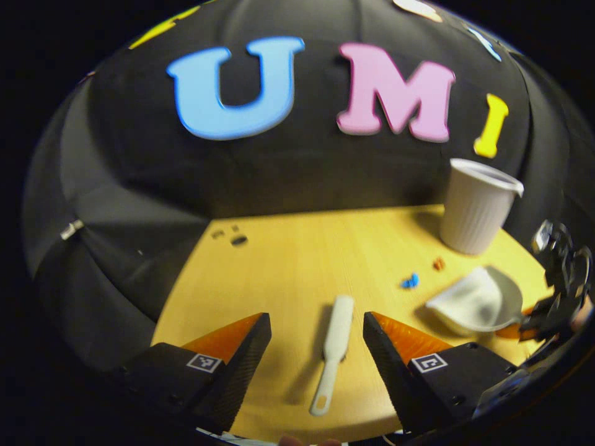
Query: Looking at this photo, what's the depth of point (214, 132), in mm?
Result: About 372 mm
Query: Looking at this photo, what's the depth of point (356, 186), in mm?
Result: About 510 mm
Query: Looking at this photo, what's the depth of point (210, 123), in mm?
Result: About 358 mm
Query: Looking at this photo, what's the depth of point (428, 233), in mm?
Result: About 450 mm
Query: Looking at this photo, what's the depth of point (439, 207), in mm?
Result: About 568 mm
